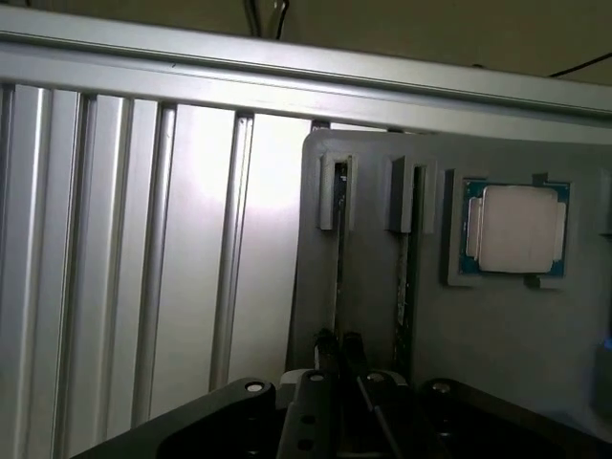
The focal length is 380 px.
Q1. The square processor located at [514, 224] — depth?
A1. 178 millimeters.

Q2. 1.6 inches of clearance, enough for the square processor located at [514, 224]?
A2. Nope.

